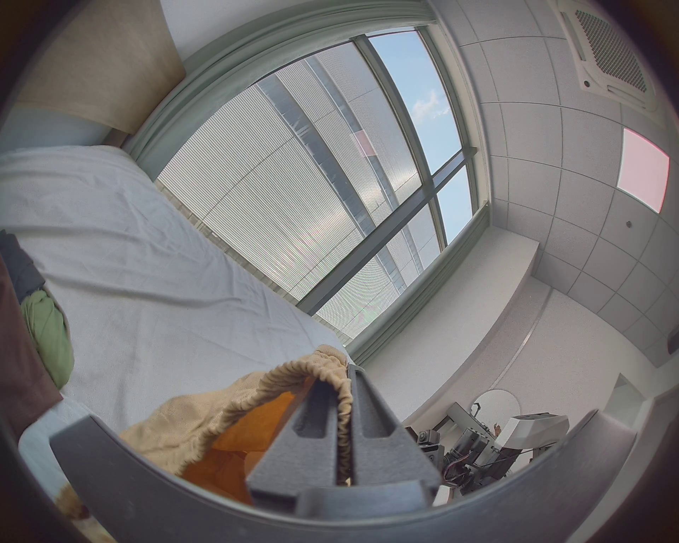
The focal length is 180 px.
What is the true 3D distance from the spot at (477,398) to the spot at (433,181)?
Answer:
2689 mm
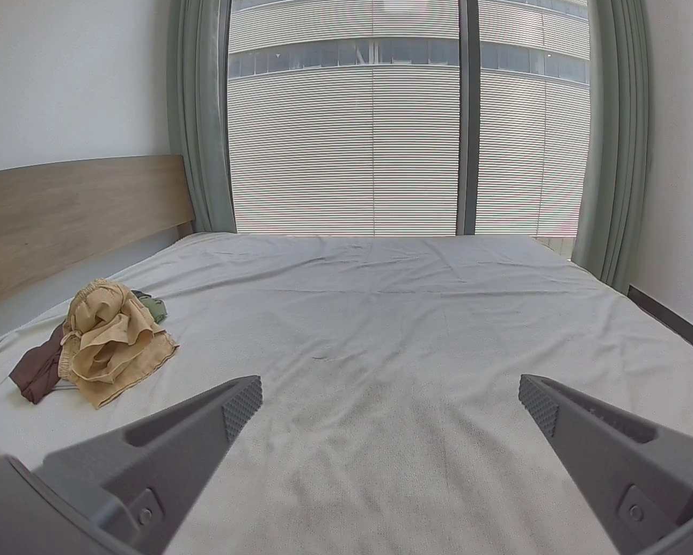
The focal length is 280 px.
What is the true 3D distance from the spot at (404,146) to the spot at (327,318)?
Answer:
1121 mm
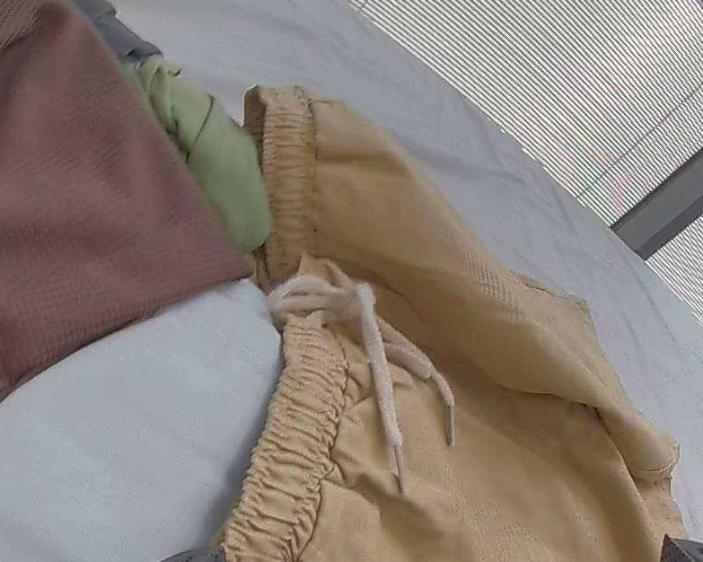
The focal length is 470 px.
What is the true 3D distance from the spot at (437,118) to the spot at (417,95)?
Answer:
55 mm
